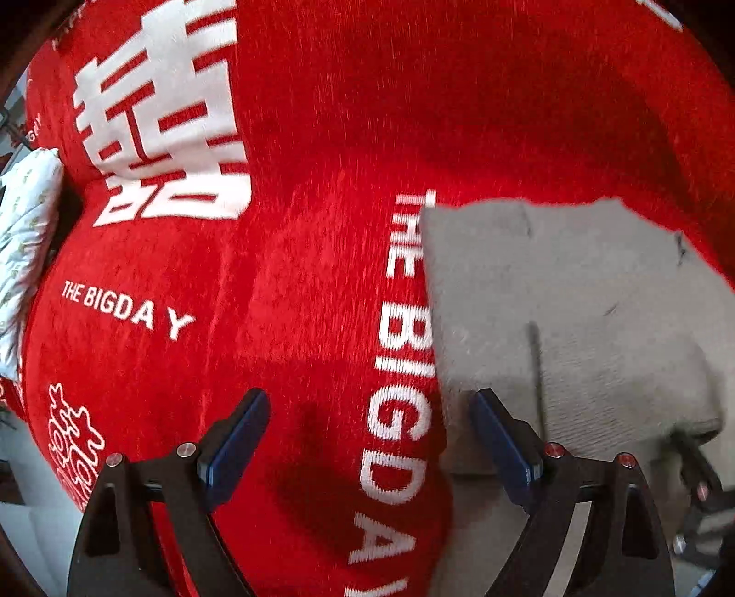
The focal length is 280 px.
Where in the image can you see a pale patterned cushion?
(27, 239)

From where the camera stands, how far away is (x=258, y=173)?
249 millimetres

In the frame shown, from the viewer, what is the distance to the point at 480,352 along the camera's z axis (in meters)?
0.138

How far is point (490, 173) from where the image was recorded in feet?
0.674

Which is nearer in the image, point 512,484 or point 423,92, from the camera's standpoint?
point 512,484

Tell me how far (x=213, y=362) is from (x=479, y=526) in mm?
198

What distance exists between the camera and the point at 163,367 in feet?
0.602

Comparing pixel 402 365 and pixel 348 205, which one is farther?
pixel 348 205

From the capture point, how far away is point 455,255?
6.61 inches

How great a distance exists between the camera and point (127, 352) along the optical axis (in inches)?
7.18

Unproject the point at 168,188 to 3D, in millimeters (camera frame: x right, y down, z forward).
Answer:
(-260, -161, 272)

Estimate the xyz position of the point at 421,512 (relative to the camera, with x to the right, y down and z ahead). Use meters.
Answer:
(0.025, 0.100, 0.114)

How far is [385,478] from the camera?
0.413 ft

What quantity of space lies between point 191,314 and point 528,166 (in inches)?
12.21

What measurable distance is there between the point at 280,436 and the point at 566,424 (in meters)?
0.156

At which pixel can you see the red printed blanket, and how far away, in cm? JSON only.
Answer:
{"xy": [298, 276], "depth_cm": 20.1}

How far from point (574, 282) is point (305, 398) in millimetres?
184

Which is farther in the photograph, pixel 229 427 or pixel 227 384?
pixel 227 384

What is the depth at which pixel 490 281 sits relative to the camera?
6.14 inches
